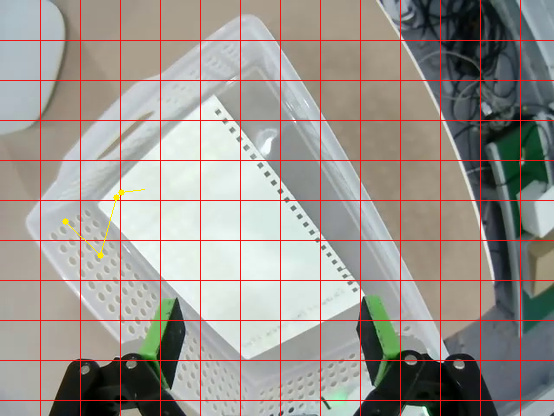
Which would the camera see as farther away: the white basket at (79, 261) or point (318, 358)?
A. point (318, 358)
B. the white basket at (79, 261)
A. point (318, 358)
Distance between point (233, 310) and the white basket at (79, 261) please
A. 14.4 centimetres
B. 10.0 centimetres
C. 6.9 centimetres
A. 14.4 centimetres
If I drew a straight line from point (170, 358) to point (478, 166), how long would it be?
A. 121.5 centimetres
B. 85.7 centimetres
A. 121.5 centimetres
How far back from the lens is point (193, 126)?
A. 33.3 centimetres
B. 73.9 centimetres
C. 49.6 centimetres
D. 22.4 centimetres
D. 22.4 centimetres
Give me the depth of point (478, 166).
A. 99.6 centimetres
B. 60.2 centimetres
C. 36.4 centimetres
A. 99.6 centimetres
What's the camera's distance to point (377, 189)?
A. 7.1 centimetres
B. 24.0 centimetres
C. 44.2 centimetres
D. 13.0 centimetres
B. 24.0 centimetres
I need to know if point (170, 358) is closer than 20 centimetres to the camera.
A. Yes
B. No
A. Yes
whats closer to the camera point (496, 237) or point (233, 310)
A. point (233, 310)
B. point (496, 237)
A. point (233, 310)
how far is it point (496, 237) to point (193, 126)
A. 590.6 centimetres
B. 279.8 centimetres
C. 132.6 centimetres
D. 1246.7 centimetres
C. 132.6 centimetres
